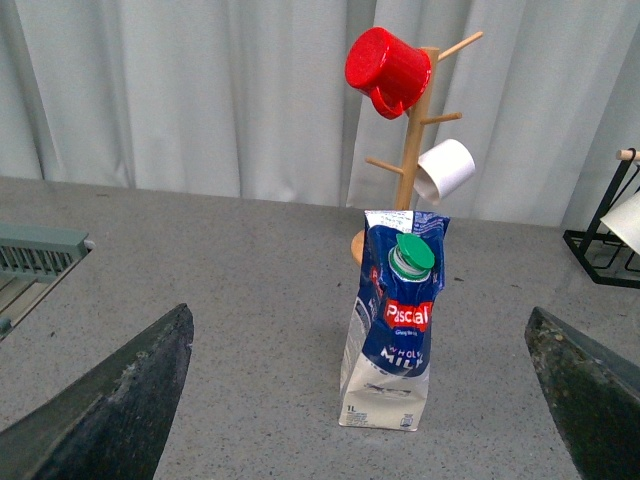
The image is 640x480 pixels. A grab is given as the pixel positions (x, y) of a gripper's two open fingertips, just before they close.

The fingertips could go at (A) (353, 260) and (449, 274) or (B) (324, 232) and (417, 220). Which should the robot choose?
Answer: A

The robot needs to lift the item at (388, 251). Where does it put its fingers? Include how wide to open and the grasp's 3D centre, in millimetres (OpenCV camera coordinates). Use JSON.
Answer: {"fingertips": [[355, 269], [452, 276]], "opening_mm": 73, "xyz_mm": [63, 19, 298]}

